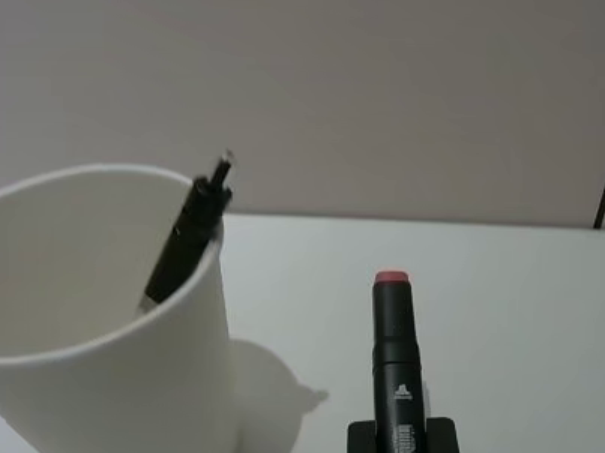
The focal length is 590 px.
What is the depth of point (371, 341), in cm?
28.9
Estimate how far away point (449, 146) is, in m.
0.320
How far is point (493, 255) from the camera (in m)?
0.329
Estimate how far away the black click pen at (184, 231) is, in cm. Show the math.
Actual size ≈ 1.1 cm
Endpoints: (172, 226), (207, 243)
Size in the image = sqrt((207 - 172)^2 + (243 - 226)^2) = 39 px
Depth = focal length * actual size / size in the image = 590 * 1.1 / 39 = 16.6 cm
